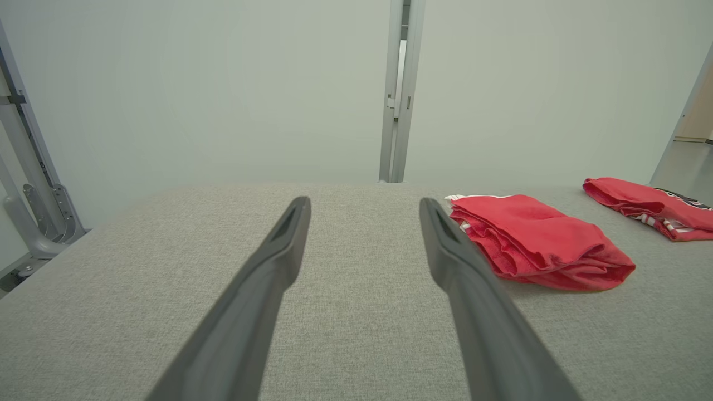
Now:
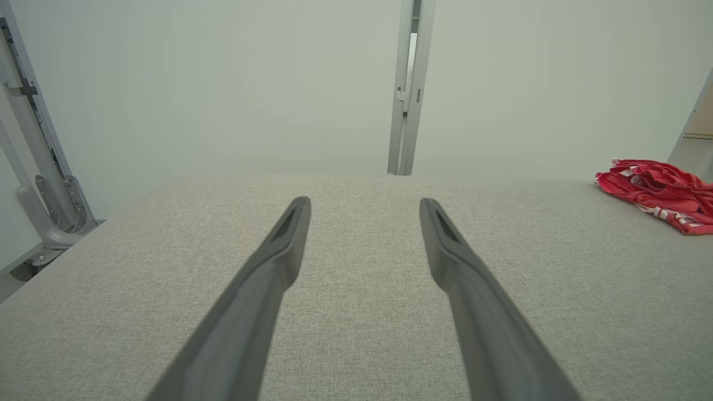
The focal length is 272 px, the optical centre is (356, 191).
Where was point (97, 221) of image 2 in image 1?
[85, 230]
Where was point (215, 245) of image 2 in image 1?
[196, 257]
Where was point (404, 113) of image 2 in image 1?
[395, 119]
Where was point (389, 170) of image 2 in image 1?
[380, 177]
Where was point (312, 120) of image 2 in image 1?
[303, 127]
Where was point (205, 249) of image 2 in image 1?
[185, 261]
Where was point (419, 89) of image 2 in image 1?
[409, 96]
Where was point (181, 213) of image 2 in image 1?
[164, 224]
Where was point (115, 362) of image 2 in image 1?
[87, 379]
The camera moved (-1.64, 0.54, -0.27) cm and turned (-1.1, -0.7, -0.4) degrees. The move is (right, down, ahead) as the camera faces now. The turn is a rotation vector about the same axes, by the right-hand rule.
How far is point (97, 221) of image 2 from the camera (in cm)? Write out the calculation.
In image 1: (85, 230)
Lens distortion: too large to triangulate
Depth by eye ≈ 89.8 cm
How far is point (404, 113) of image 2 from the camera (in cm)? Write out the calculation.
In image 1: (395, 119)
Lens distortion: small
Without the rotation = (395, 119) rotated by (1.1, 0.7, 0.4) degrees = (399, 114)
Shift in x = 399 − 404 = -5 px, too small to triangulate
Depth by eye ≈ 80.1 cm
